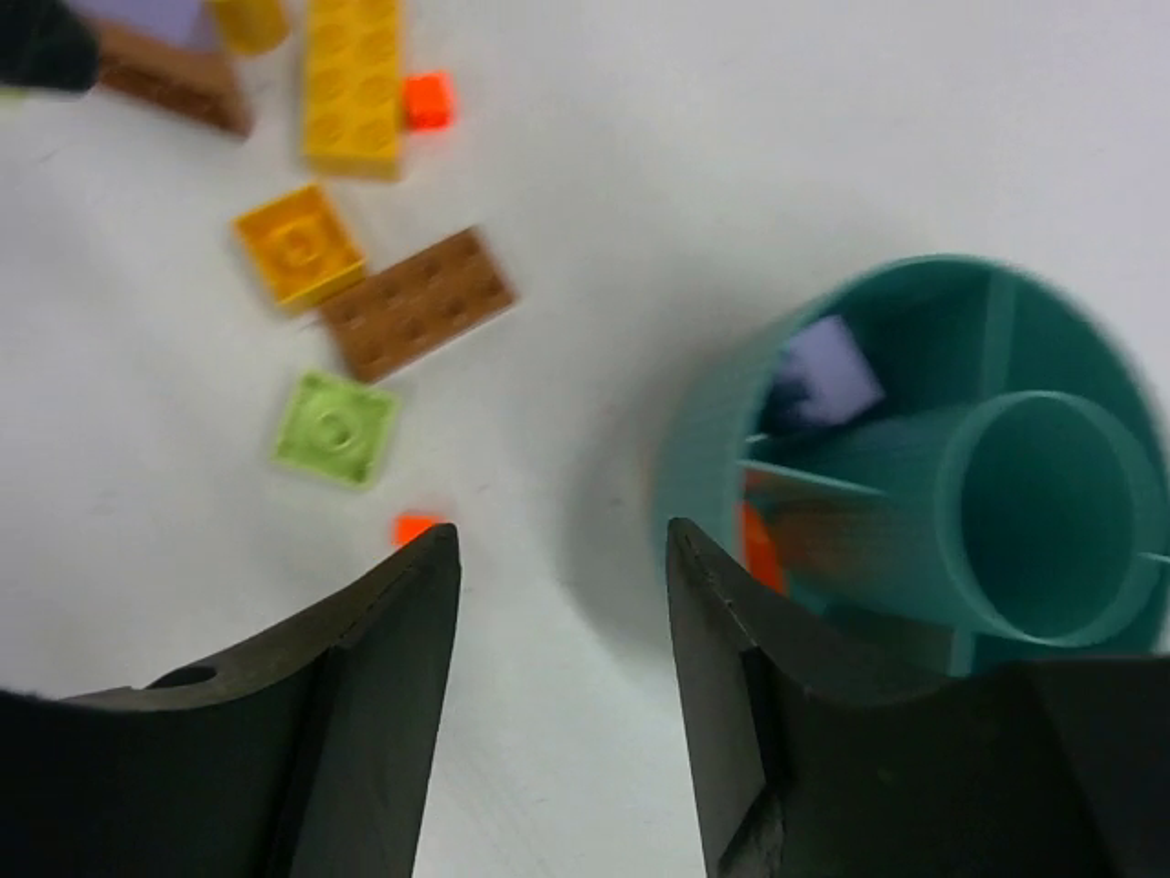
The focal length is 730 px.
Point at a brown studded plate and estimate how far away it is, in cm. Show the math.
Location: (392, 319)
Opposite edges: (340, 346), (492, 264)
Apparent size = sqrt((492 - 340)**2 + (346 - 264)**2) = 173 px
True size ~ 6.0 cm
Distance from the camera = focal length * true size / apparent size = 730 * 6.0 / 173 = 25.3 cm
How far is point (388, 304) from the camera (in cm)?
24.9
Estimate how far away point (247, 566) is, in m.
0.241
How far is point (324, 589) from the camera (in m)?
0.246
